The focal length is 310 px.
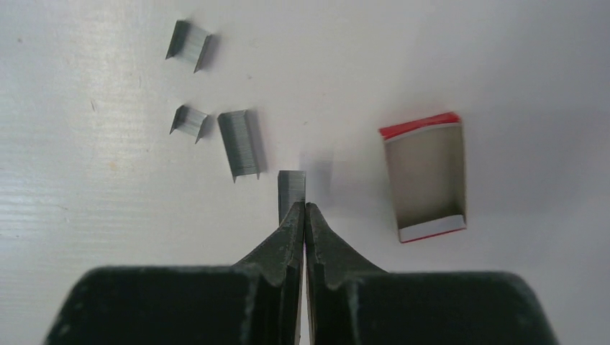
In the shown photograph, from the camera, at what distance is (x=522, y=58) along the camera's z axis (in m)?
0.140

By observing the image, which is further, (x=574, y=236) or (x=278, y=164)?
(x=574, y=236)

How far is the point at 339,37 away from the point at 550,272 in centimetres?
20.8

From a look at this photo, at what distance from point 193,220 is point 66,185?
0.218 ft

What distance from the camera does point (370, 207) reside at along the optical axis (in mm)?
175

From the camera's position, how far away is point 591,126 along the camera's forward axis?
157 millimetres

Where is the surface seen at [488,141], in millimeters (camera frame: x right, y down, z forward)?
(93, -16, 159)

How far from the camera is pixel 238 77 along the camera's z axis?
13.9 cm

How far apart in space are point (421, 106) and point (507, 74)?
42mm

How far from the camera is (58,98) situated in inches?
5.48

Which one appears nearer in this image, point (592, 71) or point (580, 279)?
point (592, 71)

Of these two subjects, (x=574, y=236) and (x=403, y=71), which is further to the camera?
(x=574, y=236)

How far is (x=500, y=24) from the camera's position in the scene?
0.436ft

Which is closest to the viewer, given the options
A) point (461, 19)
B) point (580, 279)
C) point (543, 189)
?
point (461, 19)

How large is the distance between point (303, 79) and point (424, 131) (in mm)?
64

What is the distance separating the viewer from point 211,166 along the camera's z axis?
15.8 cm

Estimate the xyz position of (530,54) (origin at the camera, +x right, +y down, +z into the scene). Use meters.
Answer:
(0.101, -0.054, 0.139)

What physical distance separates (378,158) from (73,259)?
0.188 meters

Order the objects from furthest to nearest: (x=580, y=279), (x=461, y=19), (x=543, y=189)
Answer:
(x=580, y=279)
(x=543, y=189)
(x=461, y=19)

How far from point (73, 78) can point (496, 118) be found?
20.0cm

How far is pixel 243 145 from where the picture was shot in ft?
0.503

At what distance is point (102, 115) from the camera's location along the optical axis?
0.471ft

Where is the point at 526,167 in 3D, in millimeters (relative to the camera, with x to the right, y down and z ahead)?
(119, -3, 166)
